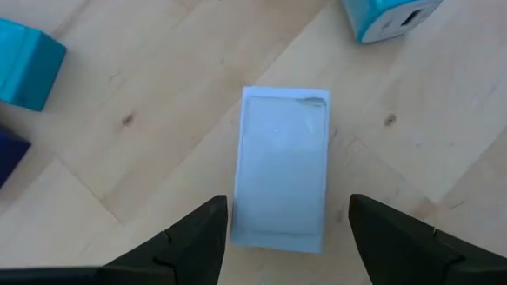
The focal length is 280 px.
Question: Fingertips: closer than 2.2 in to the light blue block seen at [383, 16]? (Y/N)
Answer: N

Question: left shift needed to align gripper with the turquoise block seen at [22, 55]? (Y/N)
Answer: Y

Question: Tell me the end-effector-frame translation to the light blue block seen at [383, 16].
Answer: right: 38 mm, then up: 69 mm, then forward: 27 mm

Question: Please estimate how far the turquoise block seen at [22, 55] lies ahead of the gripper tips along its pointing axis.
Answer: 34 mm

